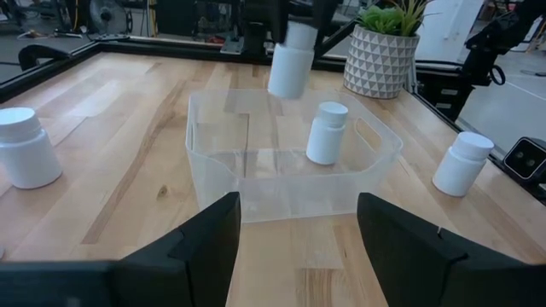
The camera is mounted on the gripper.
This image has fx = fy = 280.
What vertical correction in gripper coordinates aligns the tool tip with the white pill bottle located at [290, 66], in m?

0.045 up

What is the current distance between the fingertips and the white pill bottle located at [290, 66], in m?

0.190

